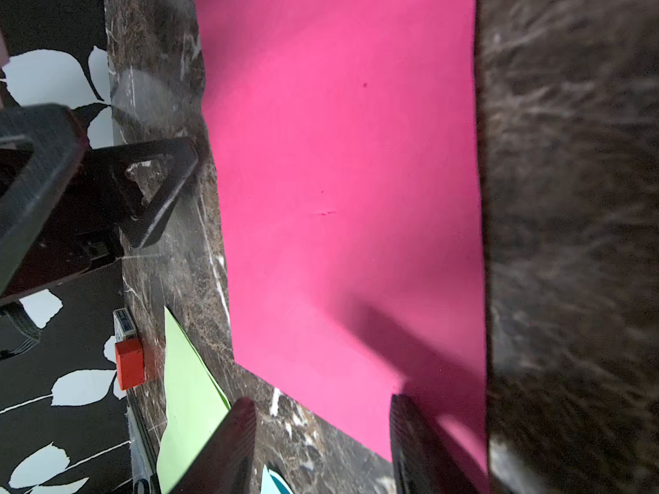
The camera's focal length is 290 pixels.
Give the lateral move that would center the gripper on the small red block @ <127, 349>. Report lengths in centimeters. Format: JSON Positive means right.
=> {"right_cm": -26.4}
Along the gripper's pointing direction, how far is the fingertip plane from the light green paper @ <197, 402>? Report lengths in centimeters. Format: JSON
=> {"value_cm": 10.0}
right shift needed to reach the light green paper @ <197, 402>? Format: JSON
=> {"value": false}
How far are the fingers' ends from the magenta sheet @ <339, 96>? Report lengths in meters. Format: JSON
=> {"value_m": 0.098}
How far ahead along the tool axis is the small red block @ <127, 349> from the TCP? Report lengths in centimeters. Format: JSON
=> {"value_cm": 23.1}
